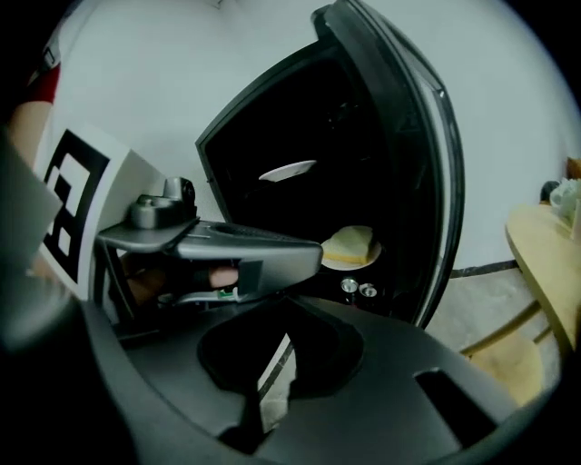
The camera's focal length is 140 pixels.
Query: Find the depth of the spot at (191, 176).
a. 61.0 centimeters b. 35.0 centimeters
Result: b
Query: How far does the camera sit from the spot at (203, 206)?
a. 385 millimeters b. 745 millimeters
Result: a
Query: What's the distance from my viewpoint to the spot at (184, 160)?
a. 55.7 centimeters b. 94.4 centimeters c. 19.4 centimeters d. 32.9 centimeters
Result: d
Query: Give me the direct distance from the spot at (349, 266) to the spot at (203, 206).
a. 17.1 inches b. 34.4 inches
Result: a
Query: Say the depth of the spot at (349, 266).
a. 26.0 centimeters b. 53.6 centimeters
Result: a
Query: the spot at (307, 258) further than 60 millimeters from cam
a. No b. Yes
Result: b
